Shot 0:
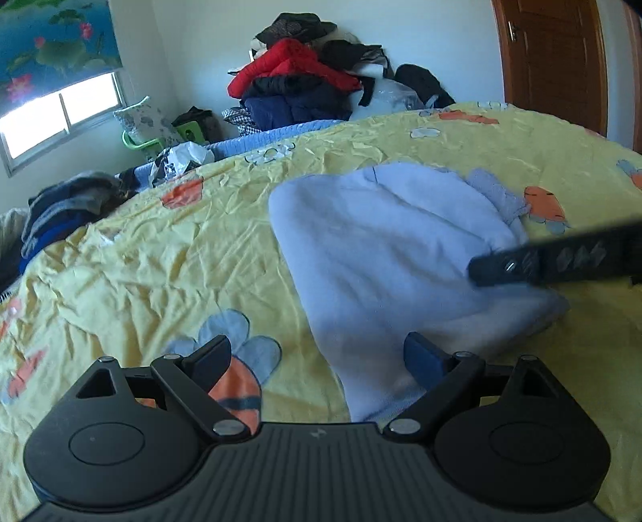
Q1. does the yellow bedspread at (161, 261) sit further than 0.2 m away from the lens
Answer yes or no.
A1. Yes

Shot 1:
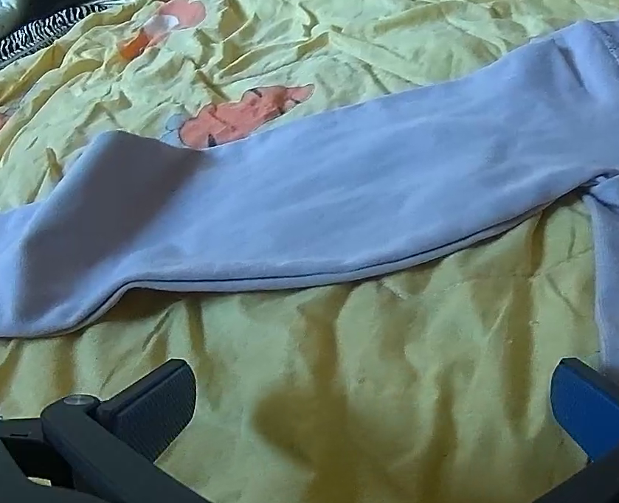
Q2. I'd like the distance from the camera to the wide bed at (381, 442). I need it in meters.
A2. 0.15 m

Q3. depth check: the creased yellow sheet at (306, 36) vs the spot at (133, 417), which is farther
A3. The creased yellow sheet at (306, 36)

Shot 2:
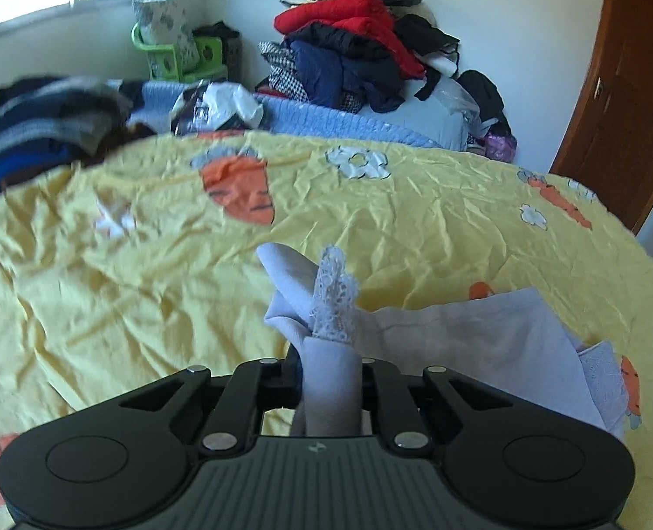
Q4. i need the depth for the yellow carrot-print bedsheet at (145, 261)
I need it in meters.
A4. 0.25 m

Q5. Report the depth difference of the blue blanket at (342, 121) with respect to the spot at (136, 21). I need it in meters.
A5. -0.60 m

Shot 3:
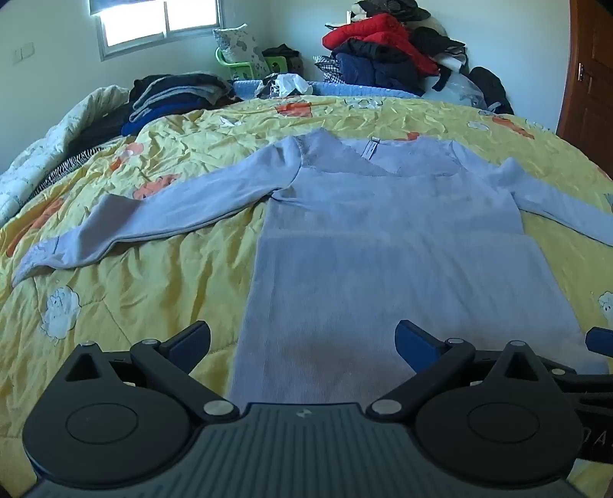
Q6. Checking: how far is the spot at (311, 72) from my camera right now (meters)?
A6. 2.20 m

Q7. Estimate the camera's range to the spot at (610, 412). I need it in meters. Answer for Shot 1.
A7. 0.10 m

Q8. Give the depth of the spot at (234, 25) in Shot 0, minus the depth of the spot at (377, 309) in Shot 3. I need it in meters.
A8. 1.47 m

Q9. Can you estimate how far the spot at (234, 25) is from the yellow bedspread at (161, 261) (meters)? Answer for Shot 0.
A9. 2.34 m

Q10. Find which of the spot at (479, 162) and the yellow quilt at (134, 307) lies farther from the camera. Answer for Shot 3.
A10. The spot at (479, 162)

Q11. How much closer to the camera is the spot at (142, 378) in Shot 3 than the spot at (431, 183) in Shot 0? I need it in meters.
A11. 0.17 m

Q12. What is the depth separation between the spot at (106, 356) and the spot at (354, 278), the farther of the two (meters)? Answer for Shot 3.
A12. 0.15 m

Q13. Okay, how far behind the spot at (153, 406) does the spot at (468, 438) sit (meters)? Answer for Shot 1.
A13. 0.03 m

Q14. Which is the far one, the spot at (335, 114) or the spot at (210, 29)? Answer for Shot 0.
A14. The spot at (210, 29)

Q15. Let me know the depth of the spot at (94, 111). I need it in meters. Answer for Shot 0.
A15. 1.53 m

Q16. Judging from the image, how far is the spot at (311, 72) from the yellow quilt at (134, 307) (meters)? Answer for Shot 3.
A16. 2.61 m

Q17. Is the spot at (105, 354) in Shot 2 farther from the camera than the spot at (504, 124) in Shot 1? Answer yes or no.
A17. No

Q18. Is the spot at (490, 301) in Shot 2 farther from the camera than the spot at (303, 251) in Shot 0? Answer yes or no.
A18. Yes

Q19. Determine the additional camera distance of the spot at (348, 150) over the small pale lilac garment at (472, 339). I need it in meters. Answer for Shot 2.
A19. 0.23 m

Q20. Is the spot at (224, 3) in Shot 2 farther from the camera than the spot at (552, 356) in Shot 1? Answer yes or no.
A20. Yes

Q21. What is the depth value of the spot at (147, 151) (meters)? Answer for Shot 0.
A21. 1.66 m

